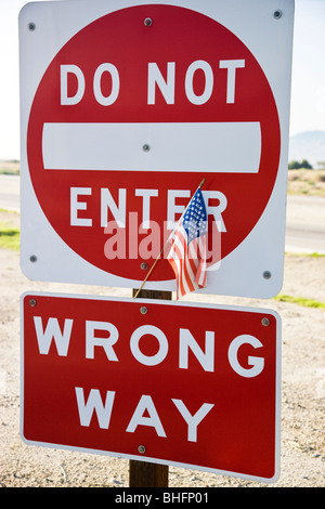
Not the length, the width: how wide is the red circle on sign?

Roughly 0.74 metres

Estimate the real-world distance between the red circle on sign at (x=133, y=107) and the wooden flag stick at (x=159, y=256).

Roughly 0.41 metres

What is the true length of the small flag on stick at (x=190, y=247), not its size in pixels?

Roughly 0.30 metres

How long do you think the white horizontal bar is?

Roughly 0.58 metres

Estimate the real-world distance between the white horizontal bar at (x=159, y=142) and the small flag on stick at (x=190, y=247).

Roughly 0.30 metres

